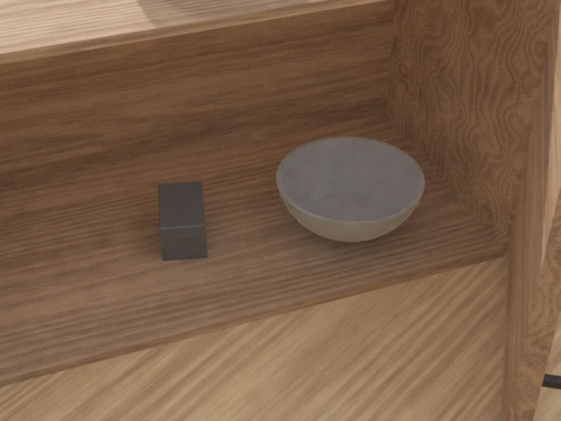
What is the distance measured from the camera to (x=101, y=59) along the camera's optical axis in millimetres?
726

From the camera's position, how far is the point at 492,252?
27.70 inches

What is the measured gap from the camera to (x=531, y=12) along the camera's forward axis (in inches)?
23.74

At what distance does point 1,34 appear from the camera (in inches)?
19.38

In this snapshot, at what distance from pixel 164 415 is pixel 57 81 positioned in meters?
0.283

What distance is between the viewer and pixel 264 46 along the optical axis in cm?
77.1

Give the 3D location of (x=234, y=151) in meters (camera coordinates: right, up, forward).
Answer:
(-0.040, 0.051, 0.810)

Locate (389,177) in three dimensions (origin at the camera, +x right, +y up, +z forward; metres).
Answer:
(0.087, 0.026, 0.747)

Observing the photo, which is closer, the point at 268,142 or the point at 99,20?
the point at 99,20

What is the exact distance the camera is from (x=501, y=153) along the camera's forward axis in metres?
0.677

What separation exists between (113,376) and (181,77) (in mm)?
263

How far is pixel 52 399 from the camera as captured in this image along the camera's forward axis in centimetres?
60.0

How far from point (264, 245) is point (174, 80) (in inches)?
6.25

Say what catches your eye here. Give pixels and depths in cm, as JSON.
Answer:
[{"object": "bowl", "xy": [350, 187], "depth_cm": 75.7}]

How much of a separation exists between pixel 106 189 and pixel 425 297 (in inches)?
10.79

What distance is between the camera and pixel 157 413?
59.1 centimetres

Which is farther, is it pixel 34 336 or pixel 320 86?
pixel 320 86
